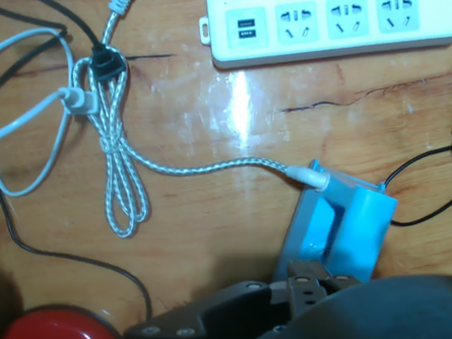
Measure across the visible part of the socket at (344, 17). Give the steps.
True span ≈ 3.4 cm
Endpoints: (327, 19), (367, 15)
Span in the image = sqrt((367 - 327)^2 + (19 - 15)^2) = 40 px
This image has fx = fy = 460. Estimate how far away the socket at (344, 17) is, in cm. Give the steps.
Distance from the camera = focal length * true span / span in the image = 460 * 3.4 / 40 = 39.1 cm
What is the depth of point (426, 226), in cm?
41.3
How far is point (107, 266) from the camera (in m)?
0.413
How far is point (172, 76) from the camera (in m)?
0.416
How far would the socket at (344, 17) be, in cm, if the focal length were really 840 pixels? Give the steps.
Distance from the camera = focal length * true span / span in the image = 840 * 3.4 / 40 = 71.4 cm
